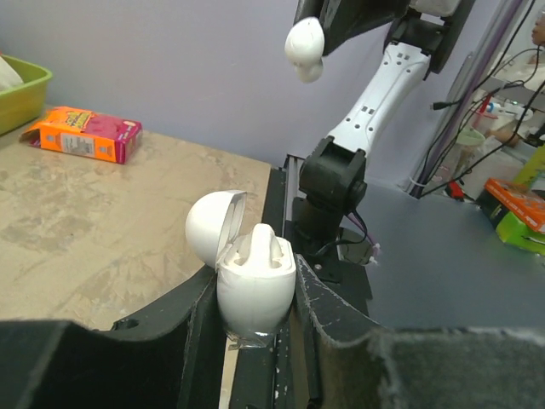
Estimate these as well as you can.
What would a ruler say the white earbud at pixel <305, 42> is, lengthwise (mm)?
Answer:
25 millimeters
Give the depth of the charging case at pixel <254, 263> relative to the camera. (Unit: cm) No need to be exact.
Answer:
10 centimeters
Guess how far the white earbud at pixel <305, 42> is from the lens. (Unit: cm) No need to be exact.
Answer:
13 centimeters
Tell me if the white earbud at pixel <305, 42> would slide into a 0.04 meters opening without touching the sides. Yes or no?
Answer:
Yes
